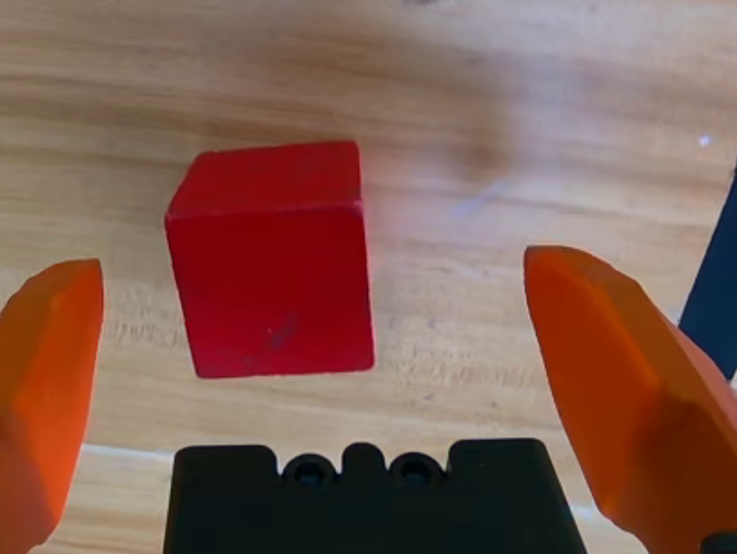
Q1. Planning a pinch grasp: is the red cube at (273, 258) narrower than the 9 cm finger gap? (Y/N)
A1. Y

